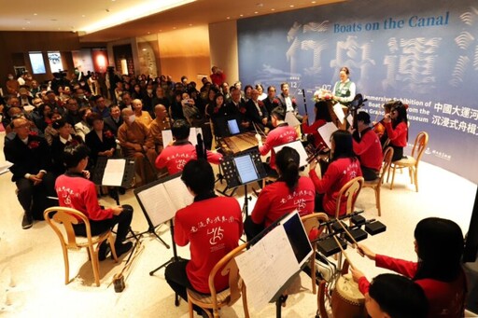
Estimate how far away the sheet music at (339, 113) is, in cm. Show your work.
Endpoints: (335, 103), (343, 123)
Real span ≈ 28.9 cm
Span in the image = √((343 − 335)² + (123 − 103)²) = 22 px
Focal length ≈ 320 px
Depth = focal length × real span ÷ span in the image = 320 × 28.9 ÷ 22 = 420.4 cm
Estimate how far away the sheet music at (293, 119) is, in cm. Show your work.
Endpoints: (286, 112), (296, 126)
Real span ≈ 25.1 cm
Span in the image = √((296 − 286)² + (126 − 112)²) = 17 px
Depth = focal length × real span ÷ span in the image = 320 × 25.1 ÷ 17 = 472.5 cm
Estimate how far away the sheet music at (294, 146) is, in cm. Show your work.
Endpoints: (275, 153), (303, 145)
Real span ≈ 31.6 cm
Span in the image = √((303 − 275)² + (153 − 145)²) = 29 px
Depth = focal length × real span ÷ span in the image = 320 × 31.6 ÷ 29 = 348.7 cm
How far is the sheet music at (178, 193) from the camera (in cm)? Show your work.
Endpoints: (171, 178), (185, 206)
Real span ≈ 24.8 cm
Span in the image = √((185 − 171)² + (206 − 178)²) = 31 px
Depth = focal length × real span ÷ span in the image = 320 × 24.8 ÷ 31 = 256.0 cm
